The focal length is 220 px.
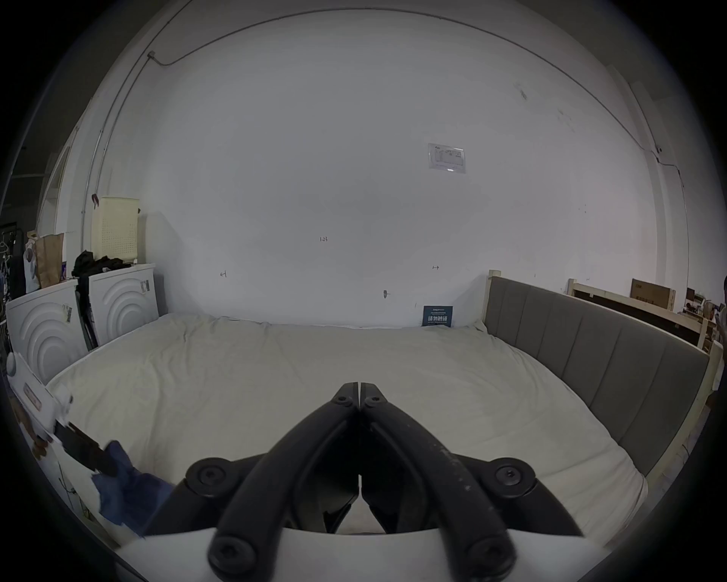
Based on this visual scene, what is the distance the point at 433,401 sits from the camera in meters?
0.530

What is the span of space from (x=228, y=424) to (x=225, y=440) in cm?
5.6

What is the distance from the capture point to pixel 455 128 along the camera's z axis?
97.0 centimetres

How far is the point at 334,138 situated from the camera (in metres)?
0.996

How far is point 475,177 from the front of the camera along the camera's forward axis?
1032mm

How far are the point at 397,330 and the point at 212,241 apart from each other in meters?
1.228

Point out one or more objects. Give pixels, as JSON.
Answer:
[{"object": "grey padded headboard", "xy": [597, 353]}, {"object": "cream perforated basket", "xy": [115, 229]}, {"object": "brown paper bag", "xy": [50, 257]}]

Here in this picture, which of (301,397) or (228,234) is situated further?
(228,234)

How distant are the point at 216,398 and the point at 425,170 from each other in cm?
135.2

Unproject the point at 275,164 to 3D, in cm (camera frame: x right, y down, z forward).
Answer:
(-50.2, -72.3, 102.1)

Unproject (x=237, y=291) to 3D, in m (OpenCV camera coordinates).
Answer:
(-0.765, -0.004, 1.158)

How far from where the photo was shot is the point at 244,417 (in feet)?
1.393

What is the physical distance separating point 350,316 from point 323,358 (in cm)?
43.8

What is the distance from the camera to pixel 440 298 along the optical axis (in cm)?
116.6

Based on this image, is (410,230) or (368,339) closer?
(368,339)

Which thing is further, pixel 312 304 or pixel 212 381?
pixel 312 304

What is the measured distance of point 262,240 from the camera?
3.626ft

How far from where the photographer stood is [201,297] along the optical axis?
3.828 feet
